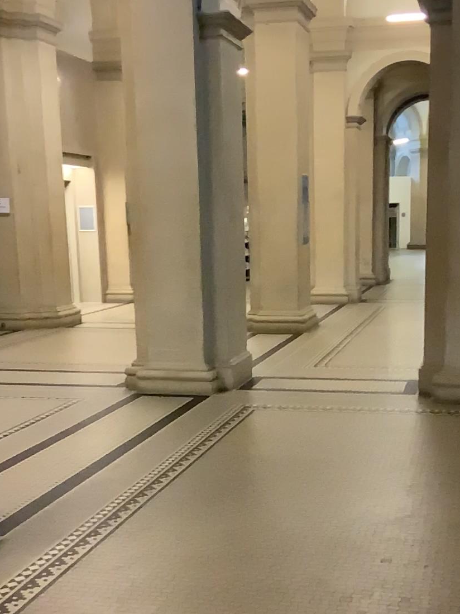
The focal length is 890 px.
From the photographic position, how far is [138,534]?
4247 mm

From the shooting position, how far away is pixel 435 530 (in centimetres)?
417

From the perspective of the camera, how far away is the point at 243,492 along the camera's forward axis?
15.7 feet

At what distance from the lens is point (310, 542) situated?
13.4ft

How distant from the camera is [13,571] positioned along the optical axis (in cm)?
385

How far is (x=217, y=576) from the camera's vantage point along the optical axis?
3.74 meters

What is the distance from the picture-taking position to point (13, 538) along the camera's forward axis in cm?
424
